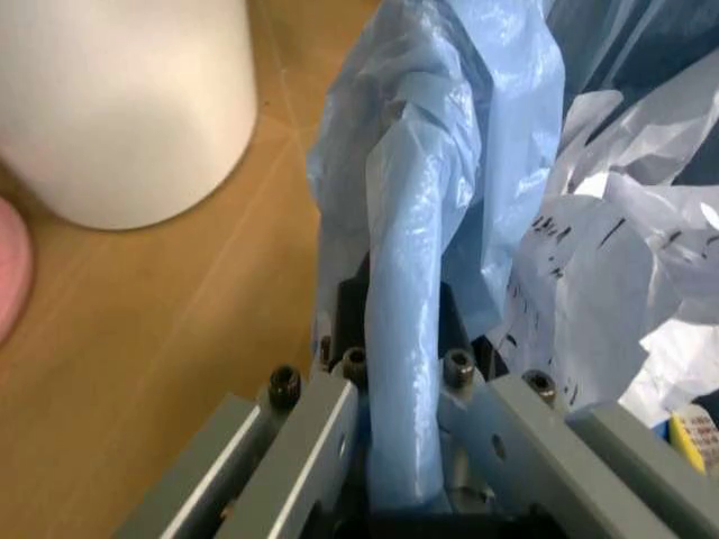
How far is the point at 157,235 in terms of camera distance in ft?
1.64

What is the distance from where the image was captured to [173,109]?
16.26 inches

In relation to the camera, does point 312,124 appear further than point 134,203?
Yes

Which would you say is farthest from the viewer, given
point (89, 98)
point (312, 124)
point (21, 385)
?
point (312, 124)

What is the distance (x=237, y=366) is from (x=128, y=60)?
0.27m

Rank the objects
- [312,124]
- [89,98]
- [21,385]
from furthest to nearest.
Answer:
[312,124]
[21,385]
[89,98]

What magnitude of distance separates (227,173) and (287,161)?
0.09m

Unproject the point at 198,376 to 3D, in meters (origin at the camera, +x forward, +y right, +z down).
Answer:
(0.435, -0.191, 0.092)

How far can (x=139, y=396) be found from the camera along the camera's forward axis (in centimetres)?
42.2

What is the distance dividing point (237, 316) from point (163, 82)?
0.708ft

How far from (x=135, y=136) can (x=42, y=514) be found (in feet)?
1.02

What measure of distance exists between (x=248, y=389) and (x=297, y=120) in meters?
0.33

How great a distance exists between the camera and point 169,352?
0.44 m

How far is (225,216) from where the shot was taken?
20.39 inches

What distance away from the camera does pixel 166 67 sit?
15.04 inches

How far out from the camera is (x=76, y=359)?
1.418ft

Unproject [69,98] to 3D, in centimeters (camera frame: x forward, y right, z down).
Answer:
(34.5, -27.6, -12.6)

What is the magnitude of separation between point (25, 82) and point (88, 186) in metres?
0.11

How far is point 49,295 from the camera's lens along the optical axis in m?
0.46

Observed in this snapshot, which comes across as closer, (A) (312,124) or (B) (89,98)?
(B) (89,98)

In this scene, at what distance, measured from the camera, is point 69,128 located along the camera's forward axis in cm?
36.5

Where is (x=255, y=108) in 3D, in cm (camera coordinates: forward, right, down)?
(57.6, -16.3, -19.6)
